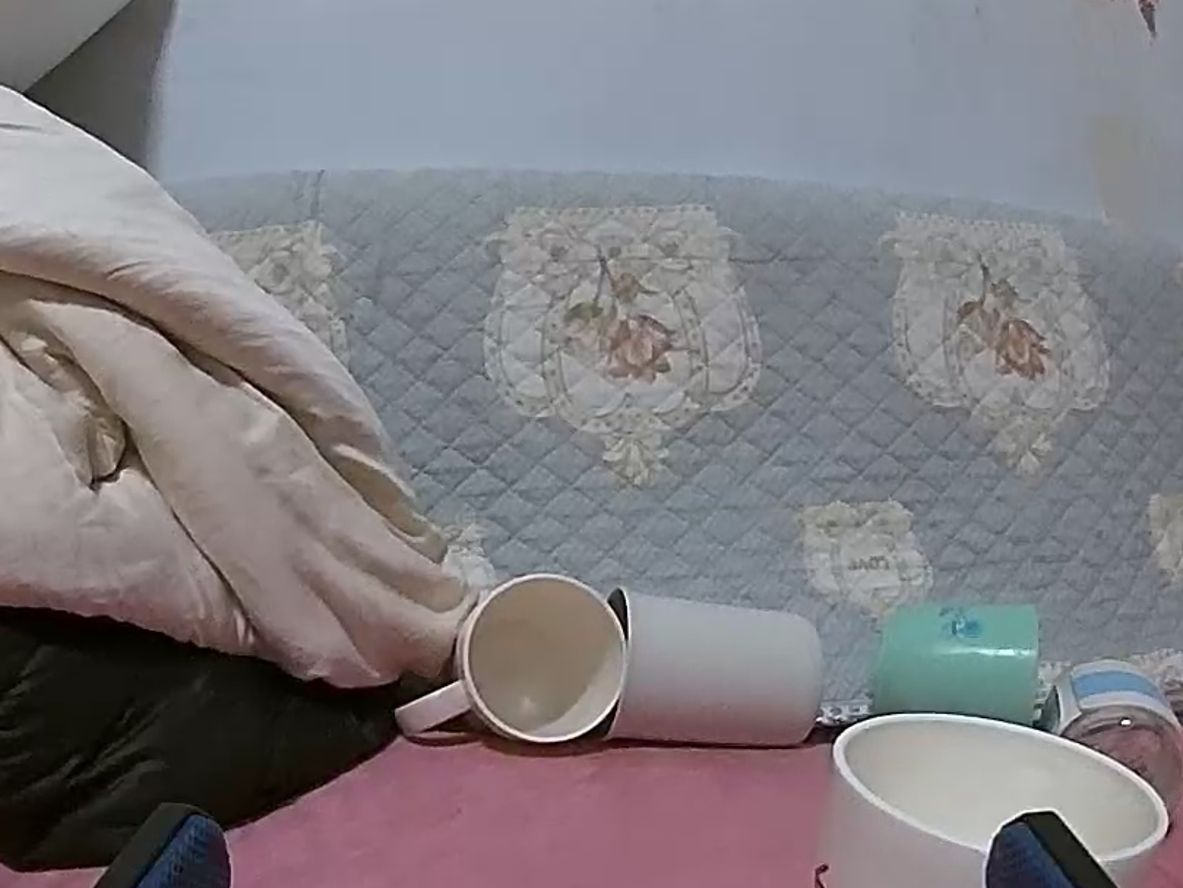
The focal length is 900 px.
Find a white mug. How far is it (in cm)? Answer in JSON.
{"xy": [546, 659], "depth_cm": 44.7}
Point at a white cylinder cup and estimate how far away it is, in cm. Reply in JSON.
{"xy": [724, 667], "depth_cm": 45.1}
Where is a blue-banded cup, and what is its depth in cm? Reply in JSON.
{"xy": [1123, 719], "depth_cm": 38.3}
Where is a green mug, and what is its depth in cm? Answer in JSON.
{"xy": [957, 651], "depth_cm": 45.3}
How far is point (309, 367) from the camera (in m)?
0.404
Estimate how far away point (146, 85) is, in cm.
64.8
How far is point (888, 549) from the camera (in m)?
0.598
